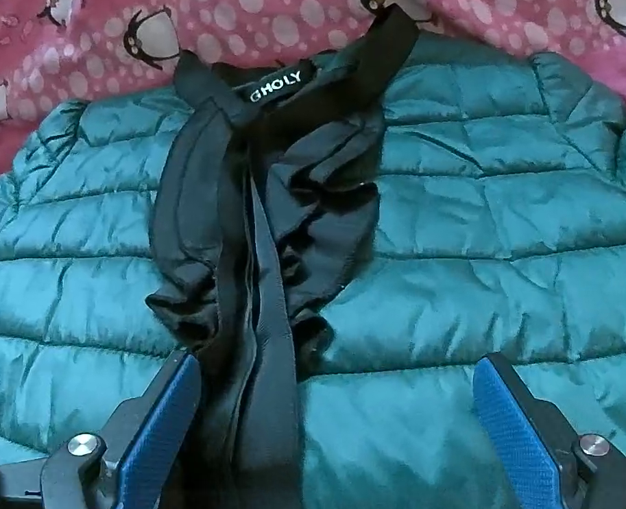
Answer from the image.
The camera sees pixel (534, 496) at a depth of 2.6 inches.
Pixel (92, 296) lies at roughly 5.8 inches from the camera.
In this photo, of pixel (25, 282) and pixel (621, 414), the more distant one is pixel (25, 282).
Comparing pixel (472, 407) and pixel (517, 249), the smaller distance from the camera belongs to pixel (472, 407).
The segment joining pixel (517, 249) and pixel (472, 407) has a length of 2.5 inches.
